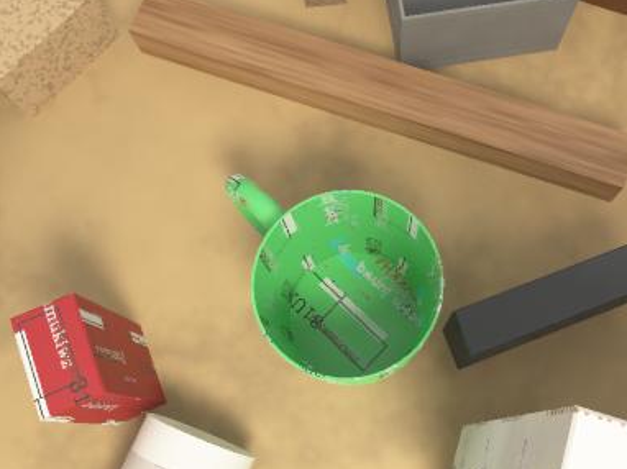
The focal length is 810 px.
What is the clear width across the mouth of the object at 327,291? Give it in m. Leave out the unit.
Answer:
0.070
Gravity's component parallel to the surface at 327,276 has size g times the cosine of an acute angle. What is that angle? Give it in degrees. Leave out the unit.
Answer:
90
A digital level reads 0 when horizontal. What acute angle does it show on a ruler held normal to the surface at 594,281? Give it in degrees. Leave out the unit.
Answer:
90
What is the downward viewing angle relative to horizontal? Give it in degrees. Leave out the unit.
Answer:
75
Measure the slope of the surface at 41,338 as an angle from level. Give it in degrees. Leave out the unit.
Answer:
0
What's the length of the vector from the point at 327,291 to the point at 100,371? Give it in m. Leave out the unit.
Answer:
0.121
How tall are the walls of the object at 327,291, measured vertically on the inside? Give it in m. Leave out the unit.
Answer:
0.086
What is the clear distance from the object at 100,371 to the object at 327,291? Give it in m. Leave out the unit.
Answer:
0.059
